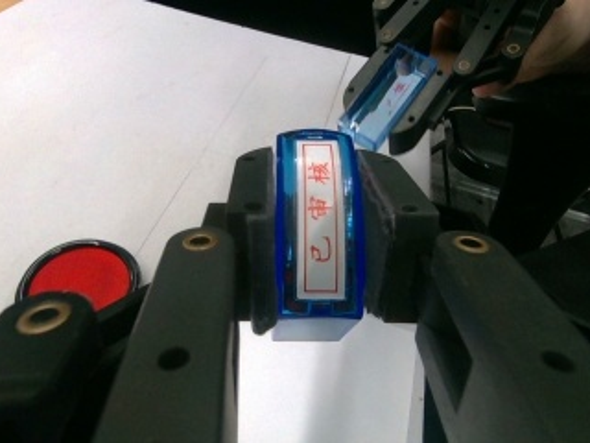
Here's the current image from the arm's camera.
### So which is further, the cap located at (388,96) or the blue stamp located at (318,235)?
The cap.

### which is nearer, the spot at pixel (166,272) or the spot at pixel (144,227)
It's the spot at pixel (166,272).

### how far is it the cap located at (388,96) to the spot at pixel (500,220)
Around 33.9 cm.

### Estimate how far from the lens the spot at pixel (24,139) is.
Estimated at 32.1 cm.

### is the spot at pixel (500,220) behind the spot at pixel (360,287) depth-wise
Return a boolean.
true

### From the camera's point of view, is the spot at pixel (557,47) or the spot at pixel (542,218) farther away?
That would be the spot at pixel (542,218).

### What's the distance between the blue stamp located at (318,235) and the spot at pixel (542,218)?
Around 42.5 cm.

